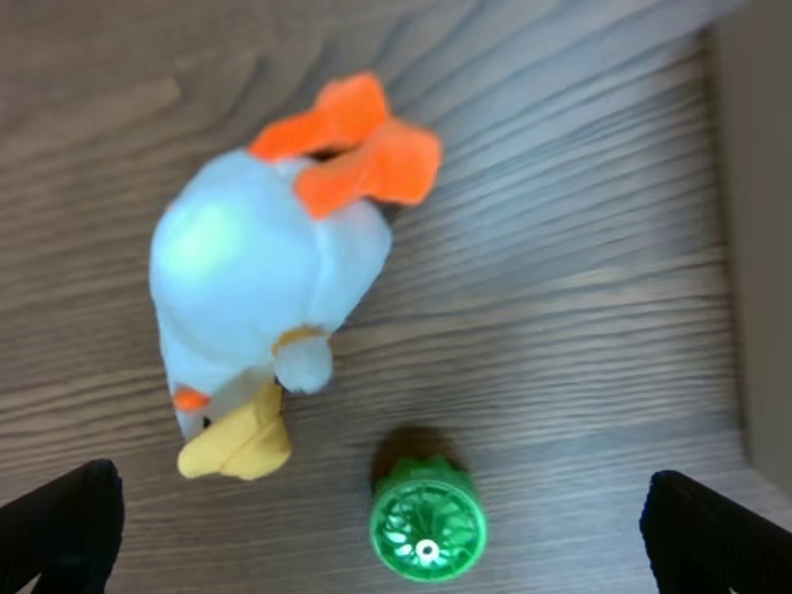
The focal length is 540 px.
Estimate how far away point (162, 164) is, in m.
0.233
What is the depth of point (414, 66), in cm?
21.8
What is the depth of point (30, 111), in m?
0.233
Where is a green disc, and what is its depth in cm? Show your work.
Location: (426, 518)
Edges: (372, 518), (485, 518)
Apparent span = 485 - 372 = 113 px
Real span ≈ 4.8 cm
Depth = focal length * real span / apparent span = 540 * 4.8 / 113 = 22.9 cm
